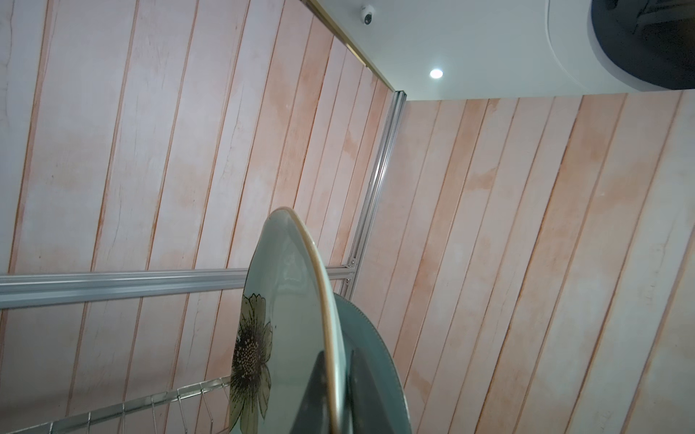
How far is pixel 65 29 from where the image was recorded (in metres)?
0.306

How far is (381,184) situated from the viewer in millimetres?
818

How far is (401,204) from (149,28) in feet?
2.204

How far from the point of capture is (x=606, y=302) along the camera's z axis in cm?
48.9

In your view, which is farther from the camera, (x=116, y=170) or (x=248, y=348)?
(x=116, y=170)

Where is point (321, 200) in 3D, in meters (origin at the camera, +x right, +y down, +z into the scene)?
(-0.055, -0.061, 0.692)

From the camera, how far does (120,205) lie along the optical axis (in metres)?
0.381

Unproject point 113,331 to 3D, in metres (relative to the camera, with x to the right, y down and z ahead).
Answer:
(-0.381, 0.169, 0.407)

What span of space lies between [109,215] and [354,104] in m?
0.597

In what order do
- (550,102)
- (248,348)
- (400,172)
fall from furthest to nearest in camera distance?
(400,172) > (550,102) > (248,348)

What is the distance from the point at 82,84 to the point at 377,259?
2.407ft

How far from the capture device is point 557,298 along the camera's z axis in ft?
1.752

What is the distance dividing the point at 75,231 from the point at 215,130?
0.253m

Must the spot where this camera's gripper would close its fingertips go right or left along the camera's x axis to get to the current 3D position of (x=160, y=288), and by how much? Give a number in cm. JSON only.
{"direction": "left", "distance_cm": 29.9}

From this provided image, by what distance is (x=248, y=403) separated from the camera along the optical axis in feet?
0.610

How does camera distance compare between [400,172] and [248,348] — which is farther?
[400,172]

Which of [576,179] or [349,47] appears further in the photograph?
[349,47]

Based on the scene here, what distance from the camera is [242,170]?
512 millimetres

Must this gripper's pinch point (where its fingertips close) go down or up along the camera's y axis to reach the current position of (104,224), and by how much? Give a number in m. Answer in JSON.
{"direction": "up", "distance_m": 0.050}

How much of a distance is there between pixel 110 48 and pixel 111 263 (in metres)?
0.295

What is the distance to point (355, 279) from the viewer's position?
0.842 metres

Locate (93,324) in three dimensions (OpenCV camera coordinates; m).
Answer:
(-0.392, 0.149, 0.385)

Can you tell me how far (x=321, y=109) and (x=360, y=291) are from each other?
54.9 cm

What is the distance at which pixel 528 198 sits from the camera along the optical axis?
23.09 inches

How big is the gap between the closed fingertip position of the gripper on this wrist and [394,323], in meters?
0.721

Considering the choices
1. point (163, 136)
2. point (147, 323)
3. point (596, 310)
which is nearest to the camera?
point (163, 136)

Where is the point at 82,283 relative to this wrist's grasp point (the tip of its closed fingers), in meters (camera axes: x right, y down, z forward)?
(-0.356, 0.026, 0.241)
